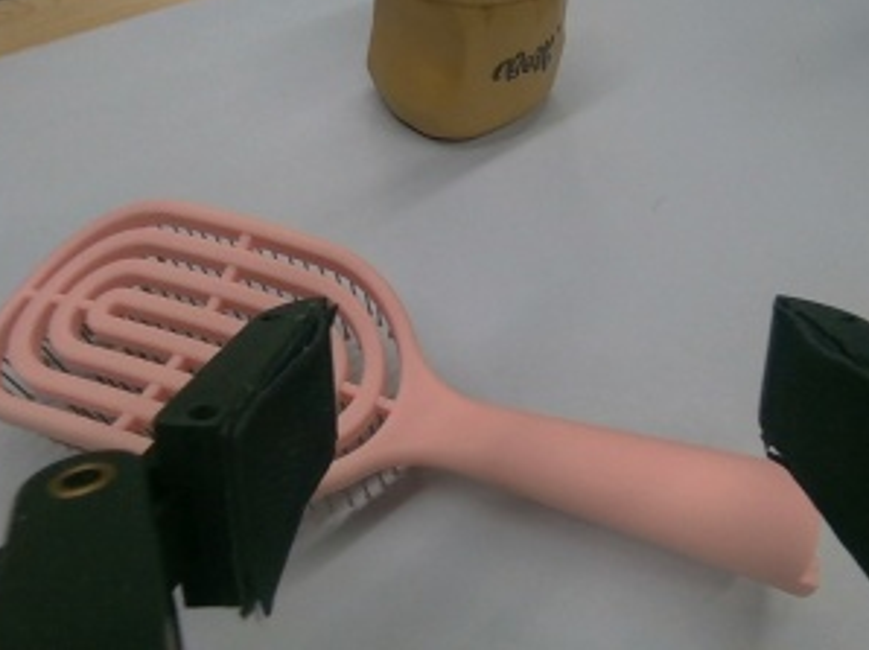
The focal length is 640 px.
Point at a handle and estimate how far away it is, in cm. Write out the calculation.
Position in the image: (710, 502)
Endpoints: (427, 402), (815, 539)
Span in the image = √((815 - 427)² + (539 - 402)²) = 411 px
Physical span ≈ 9.8 cm
Depth = focal length · physical span / span in the image = 640 · 9.8 / 411 = 15.3 cm
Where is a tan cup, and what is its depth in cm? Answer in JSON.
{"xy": [470, 4], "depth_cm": 22.4}
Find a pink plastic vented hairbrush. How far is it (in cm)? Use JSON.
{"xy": [144, 292], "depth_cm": 17.0}
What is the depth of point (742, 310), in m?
0.227
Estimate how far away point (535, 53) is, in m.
0.254
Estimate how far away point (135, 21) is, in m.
0.311
